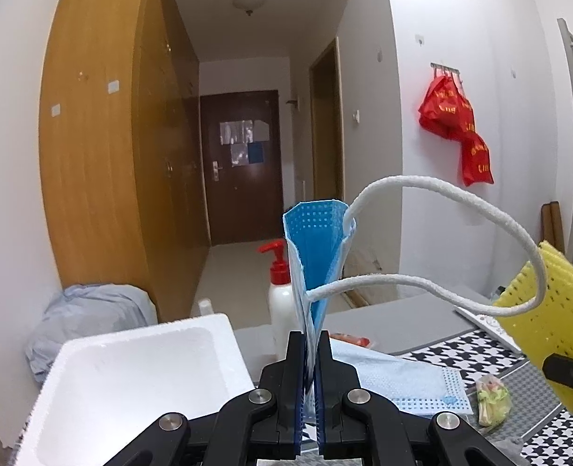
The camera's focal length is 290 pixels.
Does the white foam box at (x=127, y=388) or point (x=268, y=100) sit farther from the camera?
point (x=268, y=100)
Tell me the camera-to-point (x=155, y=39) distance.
1.4 meters
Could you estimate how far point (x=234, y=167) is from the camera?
3.7 meters
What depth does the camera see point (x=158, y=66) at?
1.5 meters
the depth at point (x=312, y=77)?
2.6 meters
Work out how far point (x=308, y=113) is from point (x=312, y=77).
0.4 meters
